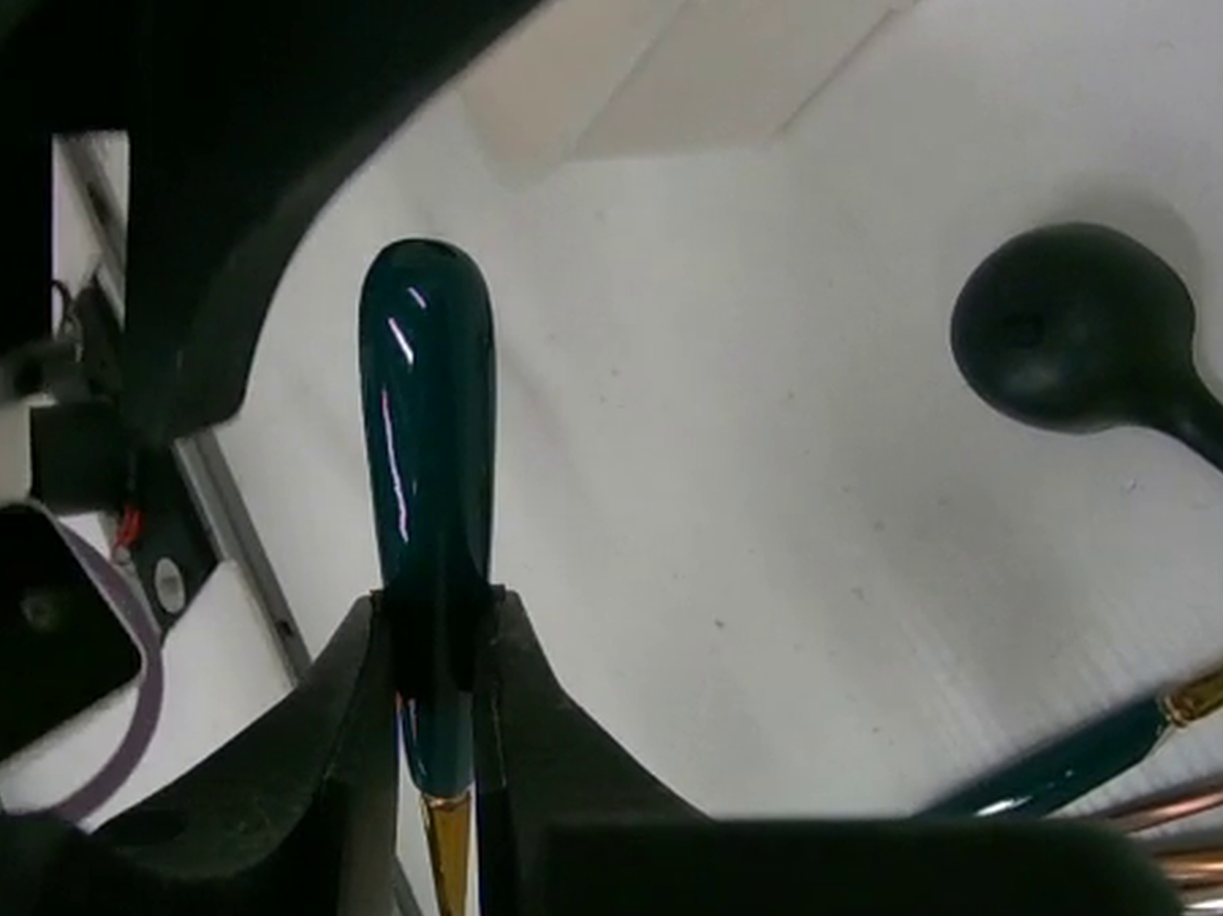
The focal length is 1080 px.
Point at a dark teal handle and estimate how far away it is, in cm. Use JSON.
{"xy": [428, 335], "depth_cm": 12.1}
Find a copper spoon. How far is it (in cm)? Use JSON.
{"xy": [1205, 797], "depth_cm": 23.5}
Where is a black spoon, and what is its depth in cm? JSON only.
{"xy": [1072, 327], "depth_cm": 22.8}
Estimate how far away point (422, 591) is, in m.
0.13
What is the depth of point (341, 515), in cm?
46.7
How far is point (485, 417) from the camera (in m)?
0.13
